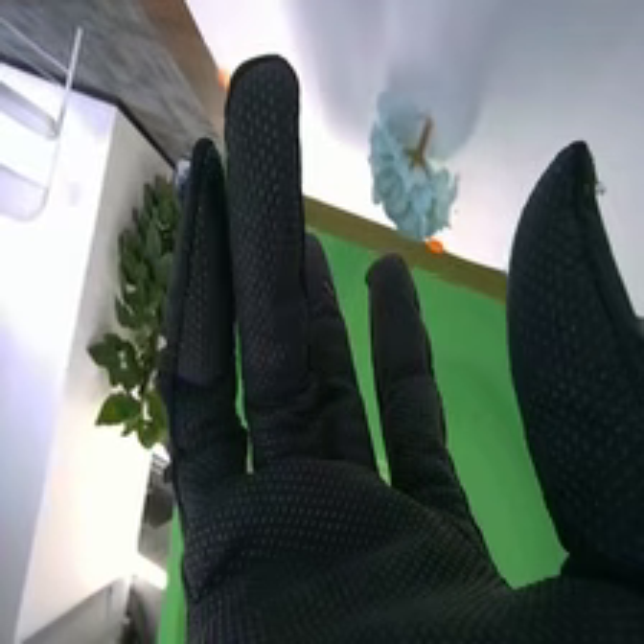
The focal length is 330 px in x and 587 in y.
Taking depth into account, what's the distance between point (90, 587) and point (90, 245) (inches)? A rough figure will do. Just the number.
70
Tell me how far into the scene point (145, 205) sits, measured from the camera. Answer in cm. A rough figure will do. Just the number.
284
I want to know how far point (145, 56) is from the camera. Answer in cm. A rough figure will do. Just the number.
202
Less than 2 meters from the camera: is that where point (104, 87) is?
No
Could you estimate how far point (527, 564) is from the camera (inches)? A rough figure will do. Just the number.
40
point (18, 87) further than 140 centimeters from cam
Yes
